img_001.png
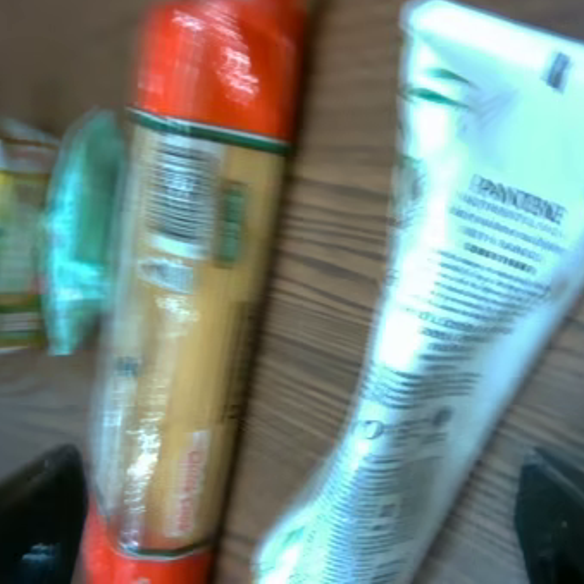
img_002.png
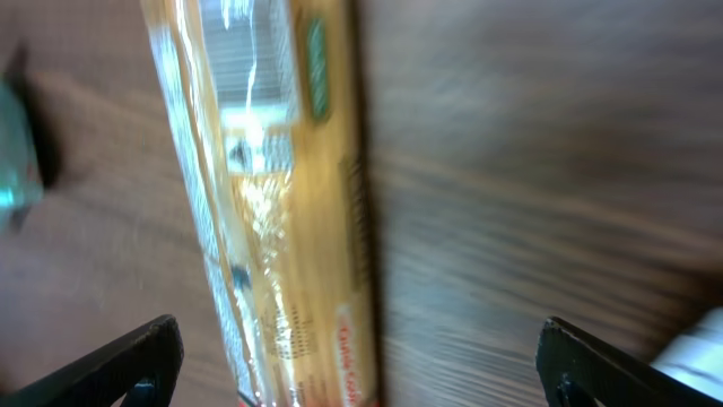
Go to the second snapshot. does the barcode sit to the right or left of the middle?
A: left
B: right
A
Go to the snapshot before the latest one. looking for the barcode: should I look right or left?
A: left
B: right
A
